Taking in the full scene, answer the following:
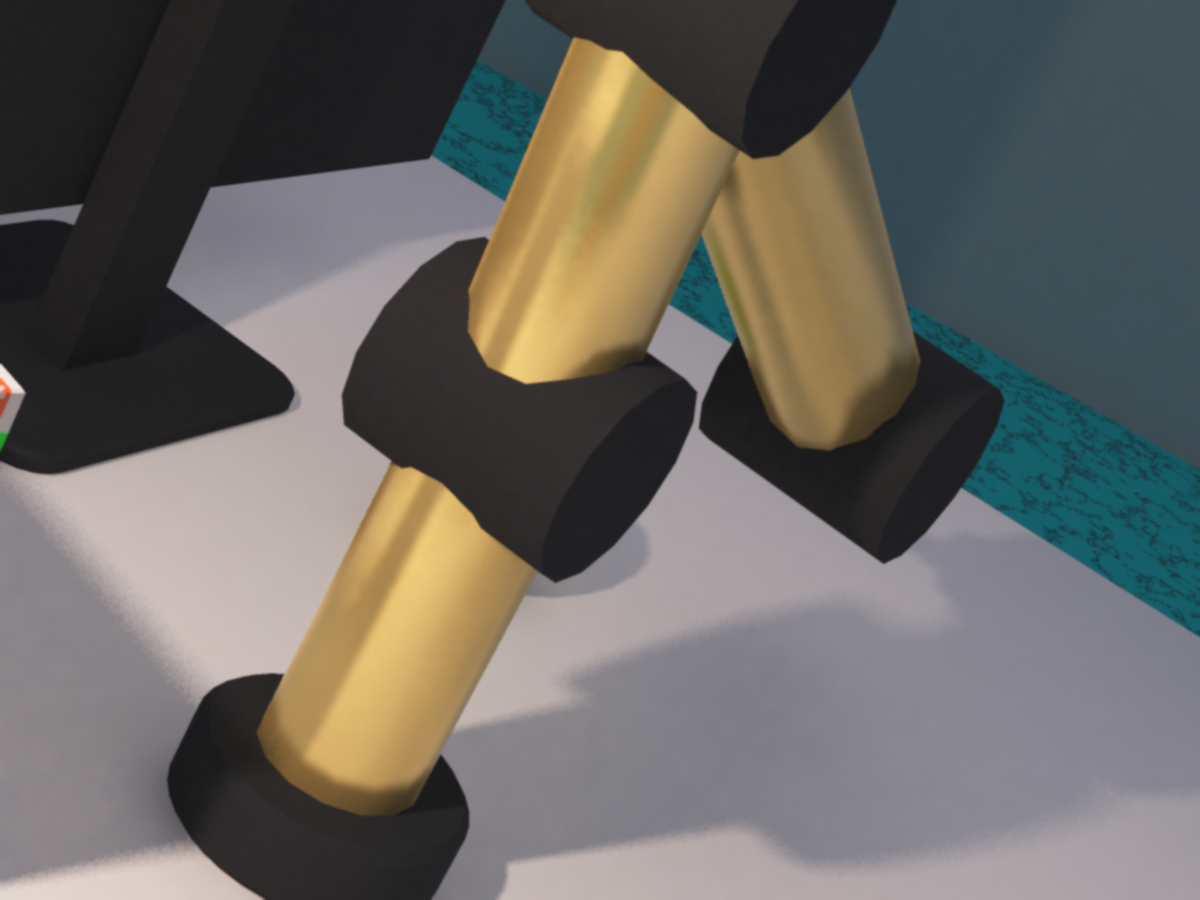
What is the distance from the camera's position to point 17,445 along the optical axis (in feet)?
3.769

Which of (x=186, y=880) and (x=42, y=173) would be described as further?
(x=42, y=173)

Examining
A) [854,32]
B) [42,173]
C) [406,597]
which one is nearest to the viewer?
[854,32]

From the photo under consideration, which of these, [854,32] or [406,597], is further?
[406,597]

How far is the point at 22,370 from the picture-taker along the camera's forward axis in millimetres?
1210

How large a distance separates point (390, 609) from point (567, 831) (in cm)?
19.9

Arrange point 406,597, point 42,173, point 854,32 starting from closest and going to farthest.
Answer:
point 854,32, point 406,597, point 42,173

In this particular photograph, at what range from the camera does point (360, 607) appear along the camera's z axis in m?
0.949

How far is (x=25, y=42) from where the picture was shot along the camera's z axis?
1.101 m

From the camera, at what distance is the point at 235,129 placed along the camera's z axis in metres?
1.229

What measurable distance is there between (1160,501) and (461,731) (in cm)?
302.8

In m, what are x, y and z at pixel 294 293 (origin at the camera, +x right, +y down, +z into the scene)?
(-0.166, -0.085, 1.454)

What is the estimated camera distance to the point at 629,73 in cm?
84.5

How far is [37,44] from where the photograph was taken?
1.109 metres

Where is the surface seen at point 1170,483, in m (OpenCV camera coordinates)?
(0.876, 0.051, 4.123)

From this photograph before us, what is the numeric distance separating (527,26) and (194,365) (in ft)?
10.189

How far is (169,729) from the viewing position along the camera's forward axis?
1034 mm

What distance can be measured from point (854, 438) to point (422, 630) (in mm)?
207

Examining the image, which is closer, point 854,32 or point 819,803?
point 854,32

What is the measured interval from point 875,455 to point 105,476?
1.153ft

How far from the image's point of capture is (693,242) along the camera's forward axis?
89.0 centimetres

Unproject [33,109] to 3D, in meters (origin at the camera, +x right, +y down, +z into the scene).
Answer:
(-0.239, -0.144, 1.134)

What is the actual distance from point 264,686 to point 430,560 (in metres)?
0.124
